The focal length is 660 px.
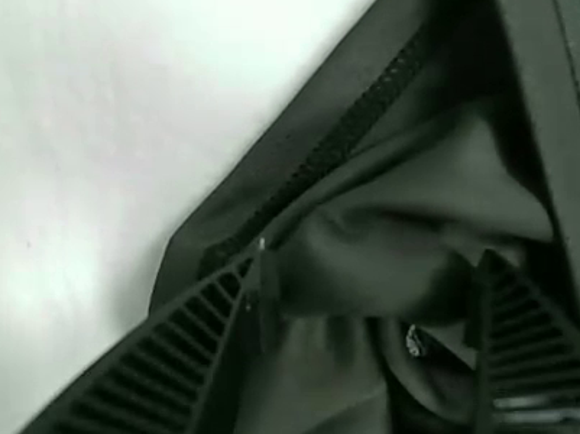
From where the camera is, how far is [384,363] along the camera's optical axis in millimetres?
143

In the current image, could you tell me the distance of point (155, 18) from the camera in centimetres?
12.9

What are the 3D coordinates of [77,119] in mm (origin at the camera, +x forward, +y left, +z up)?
(136, 44, 20)

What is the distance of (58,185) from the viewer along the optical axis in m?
0.142

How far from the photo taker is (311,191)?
0.126 meters

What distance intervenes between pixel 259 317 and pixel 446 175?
4.2 centimetres

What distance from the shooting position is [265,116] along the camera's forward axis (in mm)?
135

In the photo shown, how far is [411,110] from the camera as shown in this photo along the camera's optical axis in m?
0.129

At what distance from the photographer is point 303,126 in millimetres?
131

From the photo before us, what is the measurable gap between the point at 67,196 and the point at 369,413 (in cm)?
8.0

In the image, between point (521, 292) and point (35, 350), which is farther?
point (35, 350)

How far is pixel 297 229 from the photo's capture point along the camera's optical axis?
12.5cm

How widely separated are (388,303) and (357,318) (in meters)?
0.015

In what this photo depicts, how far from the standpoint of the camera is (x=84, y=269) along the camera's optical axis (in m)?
0.149

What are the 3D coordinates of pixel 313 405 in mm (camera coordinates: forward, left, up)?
(144, -5, -40)

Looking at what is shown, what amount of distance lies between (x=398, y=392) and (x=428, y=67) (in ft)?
0.226

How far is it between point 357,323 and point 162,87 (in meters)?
0.063

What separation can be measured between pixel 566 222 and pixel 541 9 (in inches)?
1.44

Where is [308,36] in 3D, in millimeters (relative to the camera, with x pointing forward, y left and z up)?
(130, -4, 36)
